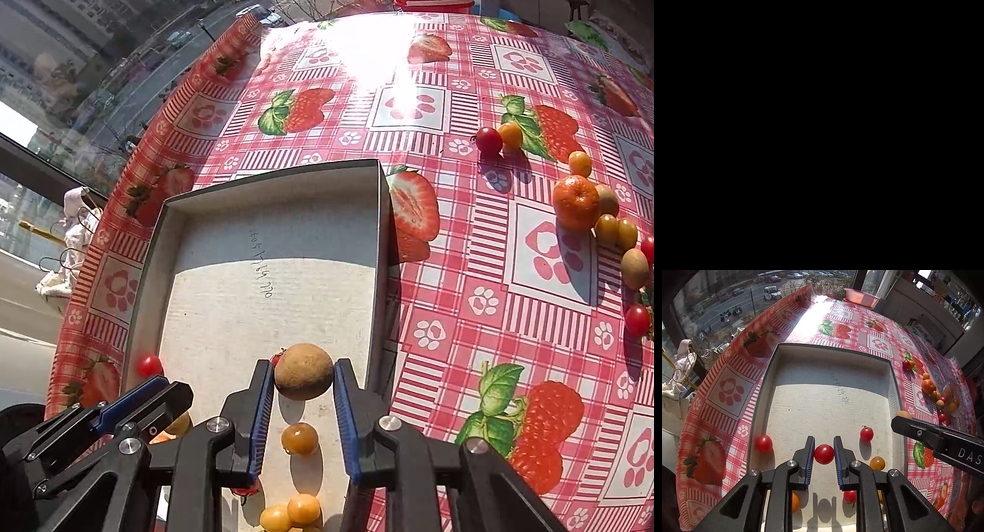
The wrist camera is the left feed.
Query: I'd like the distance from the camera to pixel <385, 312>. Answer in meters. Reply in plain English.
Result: The estimated depth of pixel <385, 312> from the camera is 0.182 m.
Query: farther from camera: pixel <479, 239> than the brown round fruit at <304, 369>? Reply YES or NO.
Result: YES
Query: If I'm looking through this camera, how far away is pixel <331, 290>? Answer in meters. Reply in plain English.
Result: In this image, the depth of pixel <331, 290> is roughly 0.196 m.
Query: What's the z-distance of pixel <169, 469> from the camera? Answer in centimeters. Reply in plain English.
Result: The camera is separated from pixel <169, 469> by 5.6 cm.
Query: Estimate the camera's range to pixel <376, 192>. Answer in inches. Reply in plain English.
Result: Measured from the camera, pixel <376, 192> is 7.9 in away.
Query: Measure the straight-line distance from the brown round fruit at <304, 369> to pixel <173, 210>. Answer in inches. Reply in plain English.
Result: The distance from the brown round fruit at <304, 369> to pixel <173, 210> is 9.0 in.
